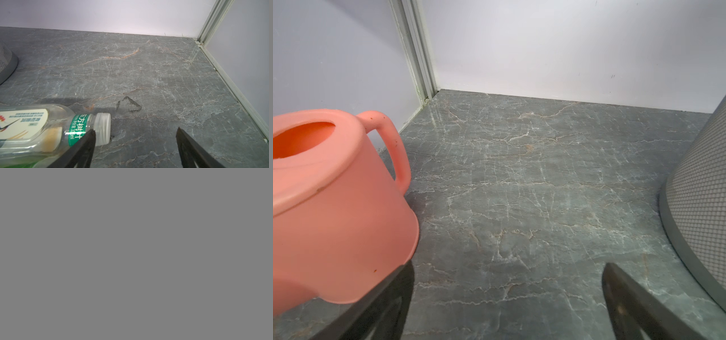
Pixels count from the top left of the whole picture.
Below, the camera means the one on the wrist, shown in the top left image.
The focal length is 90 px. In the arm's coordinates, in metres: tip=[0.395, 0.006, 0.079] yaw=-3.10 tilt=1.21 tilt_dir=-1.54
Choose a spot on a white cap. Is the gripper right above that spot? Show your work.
White cap: at (103, 129)
Spot straight below the gripper: (134, 147)
Error right in the picture: about -0.041 m
Error up in the picture: about 0.015 m
Picture right, in the arm's axes = (cos(yaw), sin(yaw)) = (cos(-3.10), sin(-3.10)) = (-0.999, -0.042)
Picture up, in the arm's axes = (-sin(yaw), cos(yaw)) = (0.042, -0.999)
Move = error right * picture right + error up * picture up = -0.041 * (-0.999, -0.042) + 0.015 * (0.042, -0.999) = (0.042, -0.013) m
Target = tip + move = (0.395, 0.006) + (0.042, -0.013) = (0.437, -0.007) m
Distance to move = sqrt(0.042^2 + (-0.013)^2) = 0.044 m
Lined up (within 0.02 m)? 0.044 >= 0.02, so no
